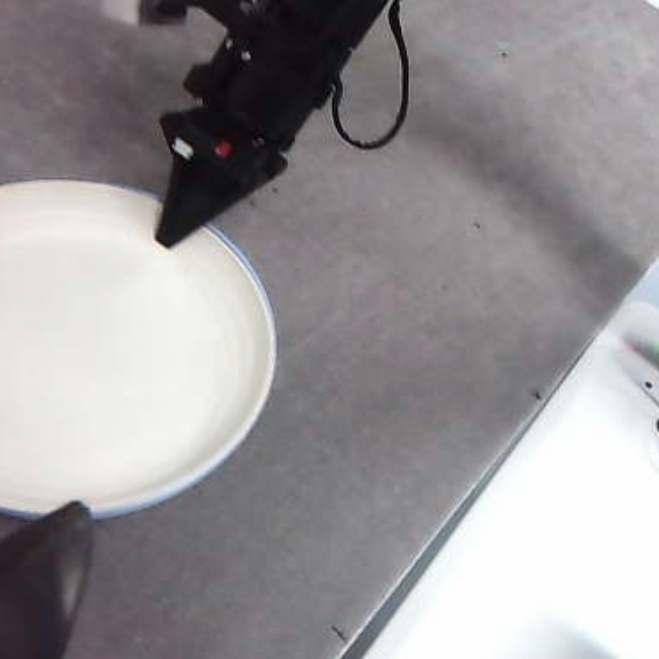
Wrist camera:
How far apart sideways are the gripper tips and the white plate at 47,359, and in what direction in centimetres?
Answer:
left by 20.1
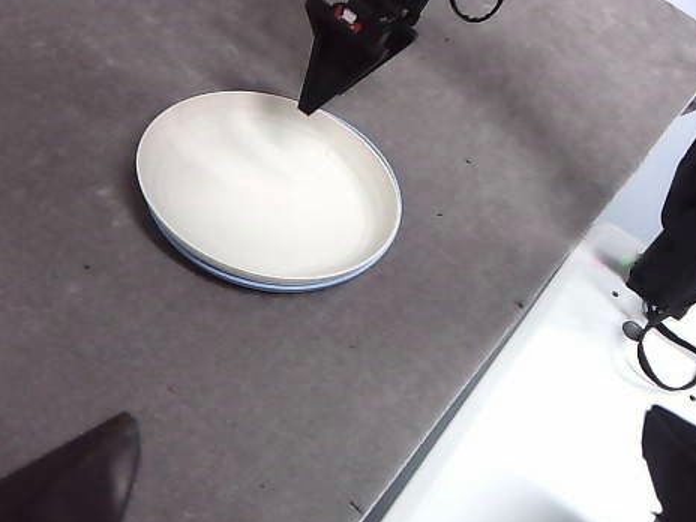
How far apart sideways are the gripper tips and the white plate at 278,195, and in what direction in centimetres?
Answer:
left by 9.5
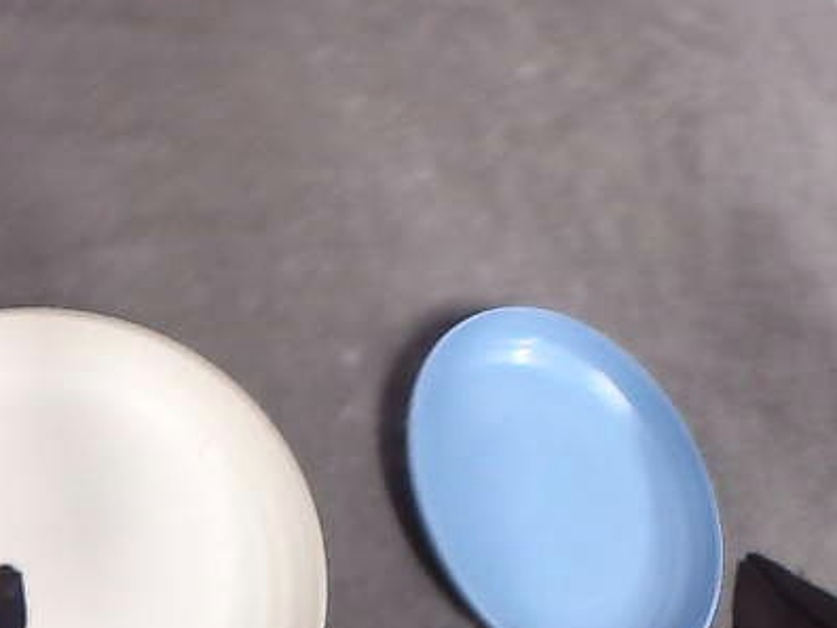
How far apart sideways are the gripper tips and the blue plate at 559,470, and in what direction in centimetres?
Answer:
right by 9.4
